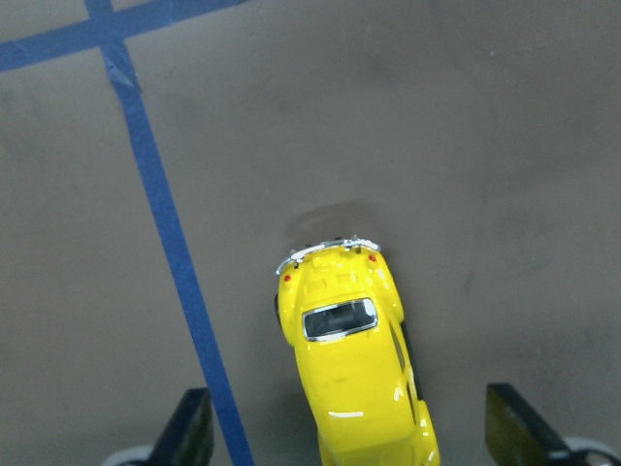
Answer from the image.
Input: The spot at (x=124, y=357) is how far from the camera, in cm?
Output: 19.9 cm
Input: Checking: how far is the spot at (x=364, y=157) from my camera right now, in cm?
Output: 17.5 cm
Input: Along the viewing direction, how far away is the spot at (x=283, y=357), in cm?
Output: 19.5 cm
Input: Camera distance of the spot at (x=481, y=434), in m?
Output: 0.198 m
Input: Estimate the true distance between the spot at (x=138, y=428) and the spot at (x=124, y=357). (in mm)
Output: 36 mm
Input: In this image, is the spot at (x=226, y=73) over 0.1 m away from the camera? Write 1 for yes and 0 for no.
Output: 1
